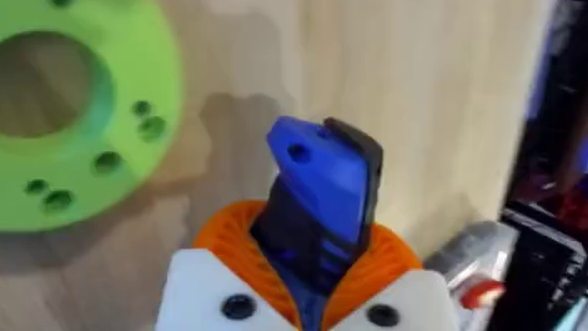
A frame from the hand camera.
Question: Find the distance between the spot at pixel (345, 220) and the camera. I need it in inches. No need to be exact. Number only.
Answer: 6

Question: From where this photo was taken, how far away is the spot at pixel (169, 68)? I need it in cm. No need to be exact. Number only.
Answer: 16

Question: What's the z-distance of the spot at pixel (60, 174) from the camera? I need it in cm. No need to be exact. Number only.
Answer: 15

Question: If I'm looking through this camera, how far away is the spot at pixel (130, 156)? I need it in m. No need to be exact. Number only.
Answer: 0.16

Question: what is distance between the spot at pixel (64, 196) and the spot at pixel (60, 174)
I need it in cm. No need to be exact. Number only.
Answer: 1

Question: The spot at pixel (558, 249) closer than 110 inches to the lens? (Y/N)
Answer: Y

